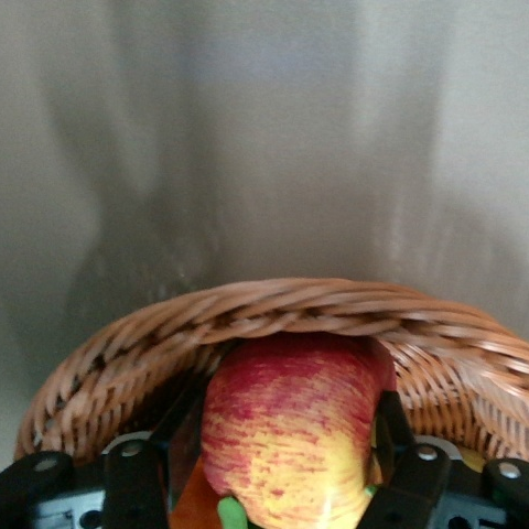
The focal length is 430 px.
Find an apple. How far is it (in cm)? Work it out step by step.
Position in the image: (292, 399)
Opposite edges: (202, 430), (370, 430)
Span in the image = 370 - 202 = 168 px
True span ≈ 5.5 cm
Distance from the camera = focal length × true span / span in the image = 430 × 5.5 / 168 = 14.1 cm
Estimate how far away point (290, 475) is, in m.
0.126
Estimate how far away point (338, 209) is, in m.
0.179
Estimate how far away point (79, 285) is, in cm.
19.4
